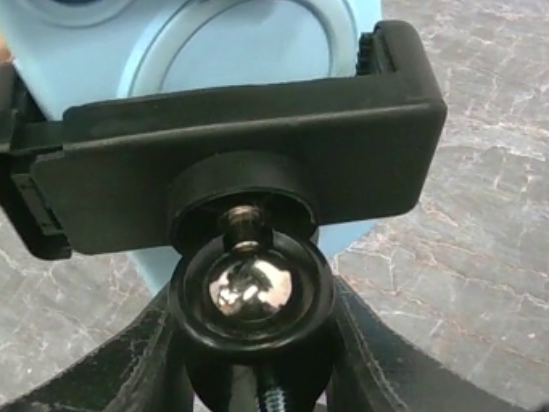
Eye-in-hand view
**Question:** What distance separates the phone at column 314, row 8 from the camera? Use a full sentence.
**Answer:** The distance between the camera and the phone at column 314, row 8 comes out to 123mm.

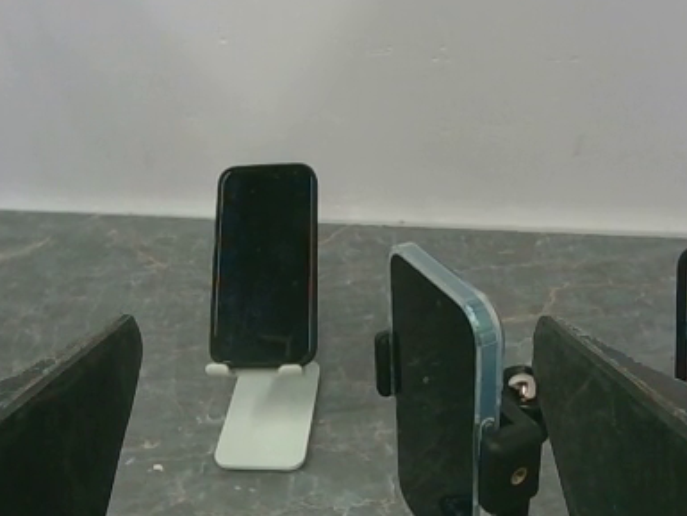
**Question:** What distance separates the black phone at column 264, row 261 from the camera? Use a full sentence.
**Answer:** The distance between the camera and the black phone at column 264, row 261 comes out to 501mm.

